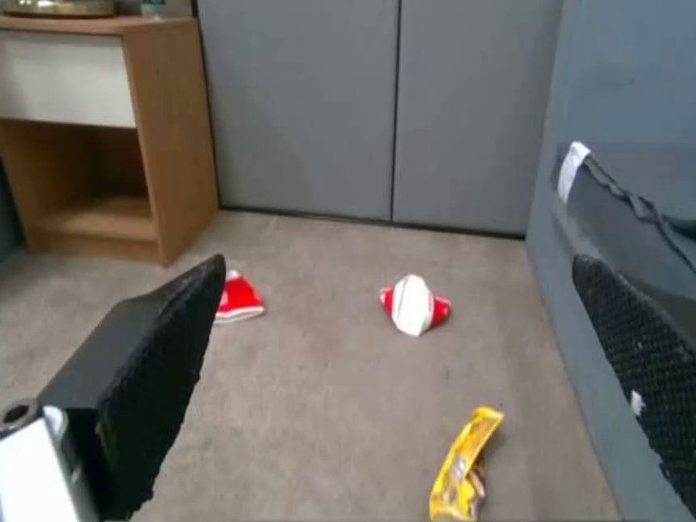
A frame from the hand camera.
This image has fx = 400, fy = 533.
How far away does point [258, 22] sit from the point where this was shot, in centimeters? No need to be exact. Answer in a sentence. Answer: From the lens, point [258, 22] is about 106 cm away.
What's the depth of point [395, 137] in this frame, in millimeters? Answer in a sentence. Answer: Along the camera's viewing axis, point [395, 137] is 1121 mm out.
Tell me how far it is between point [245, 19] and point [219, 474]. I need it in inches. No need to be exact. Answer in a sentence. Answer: The segment joining point [245, 19] and point [219, 474] has a length of 34 in.
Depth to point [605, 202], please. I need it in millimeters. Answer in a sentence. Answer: Relative to the camera, point [605, 202] sits at a depth of 586 mm.
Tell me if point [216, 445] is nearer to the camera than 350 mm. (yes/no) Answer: no
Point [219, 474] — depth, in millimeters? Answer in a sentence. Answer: Point [219, 474] appears at a camera distance of 580 mm.
